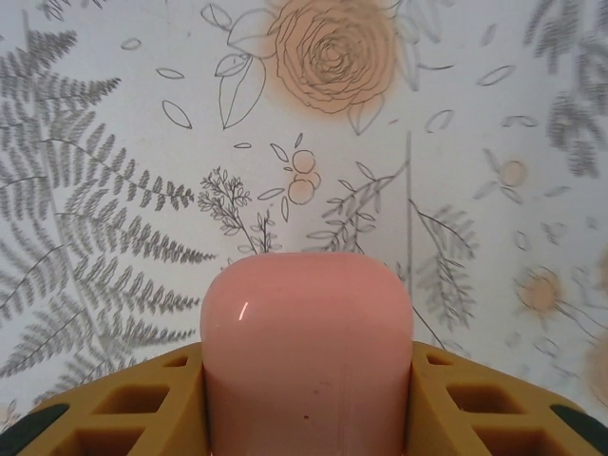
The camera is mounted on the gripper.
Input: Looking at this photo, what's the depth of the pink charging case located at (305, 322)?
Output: 2.7 in
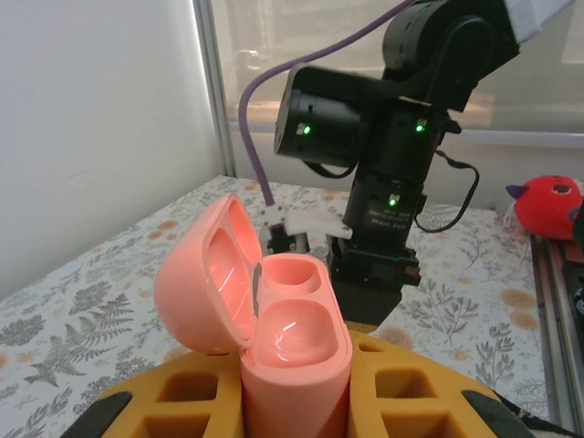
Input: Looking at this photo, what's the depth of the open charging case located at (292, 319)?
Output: 3.2 in
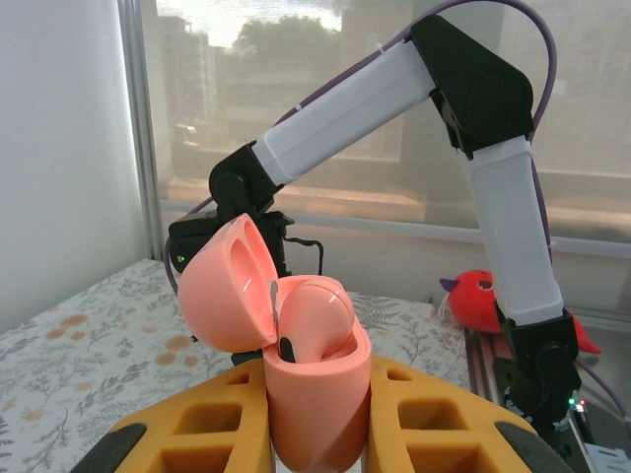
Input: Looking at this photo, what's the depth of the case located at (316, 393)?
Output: 2.6 in
